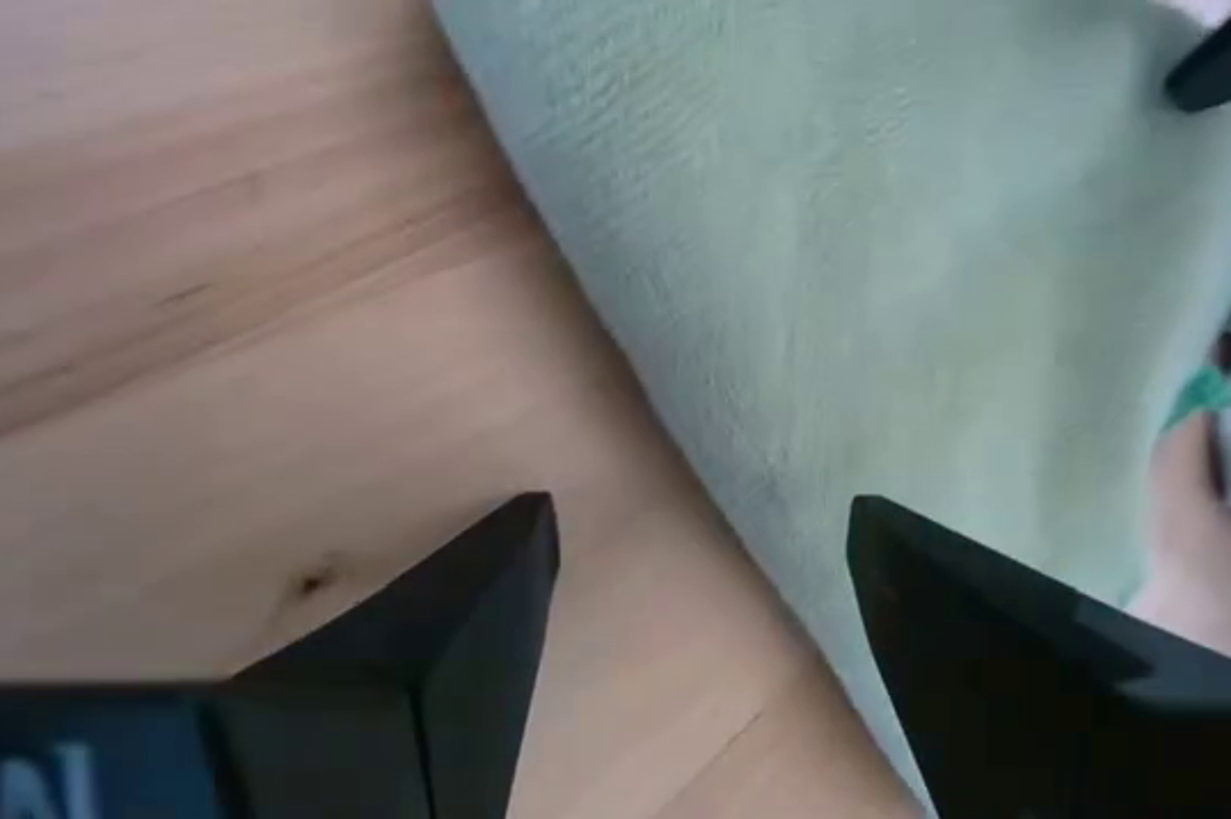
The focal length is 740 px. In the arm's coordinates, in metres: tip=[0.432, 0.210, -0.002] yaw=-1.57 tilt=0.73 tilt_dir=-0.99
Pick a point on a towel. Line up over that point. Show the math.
Towel: at (907, 232)
Spot straight below the gripper: (667, 534)
Gap right in the image ~ 0.056 m
Gap up in the image ~ 0.054 m
Image right, in the arm's axes = (cos(yaw), sin(yaw)) = (cos(-1.57), sin(-1.57)) = (0.001, -1.000)
Image up, in the arm's axes = (-sin(yaw), cos(yaw)) = (1.000, 0.001)
Move = gap right * image right + gap up * image up = 0.056 * (0.001, -1.000) + 0.054 * (1.000, 0.001) = (0.054, -0.056) m
Target = tip + move = (0.432, 0.210) + (0.054, -0.056) = (0.486, 0.154) m
Distance to move = sqrt(0.054**2 + (-0.056)**2) = 0.078 m
Lined up to begin with (within 0.02 m)? 0.078 >= 0.02, so no
